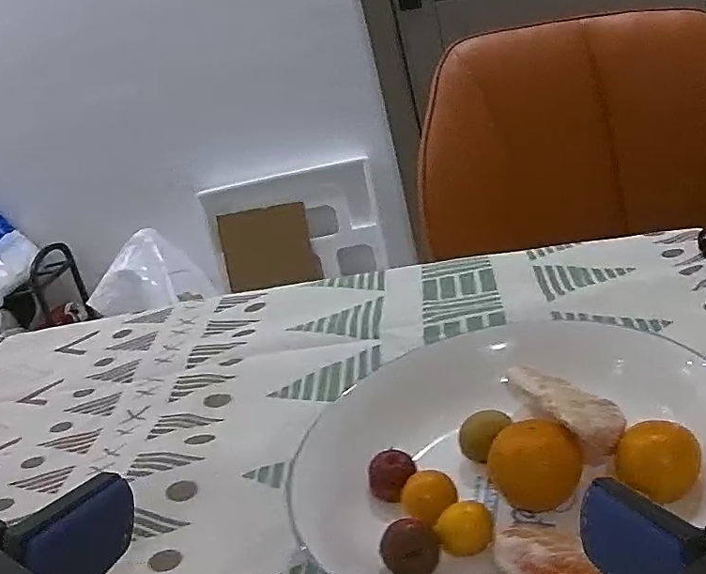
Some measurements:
How far into the scene is the surface at (191, 122), counting from the camera, in meters? Round it. Return JSON.
Answer: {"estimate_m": 1.80}
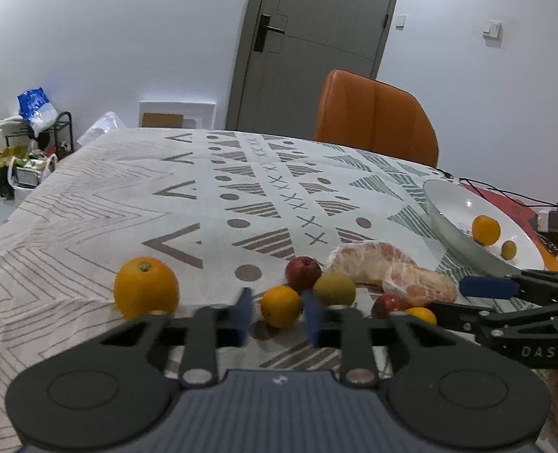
How far into the scene is the surface at (134, 214), counting from the camera, in meters? Round it. Return JSON.
Answer: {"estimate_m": 0.21}
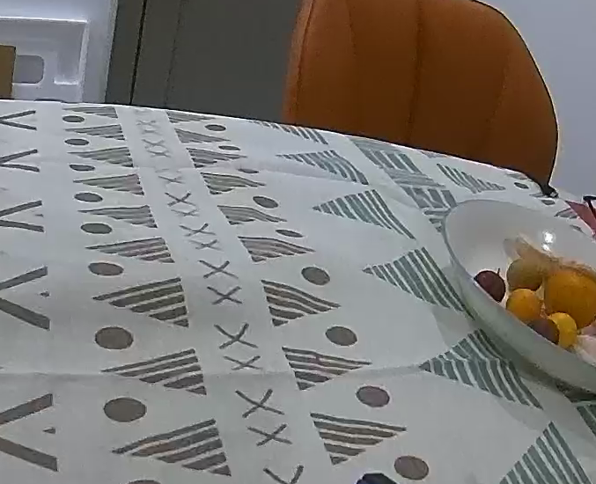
How far into the scene is the surface at (442, 42), counting from the camera, in meters? Round it. Return JSON.
Answer: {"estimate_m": 0.95}
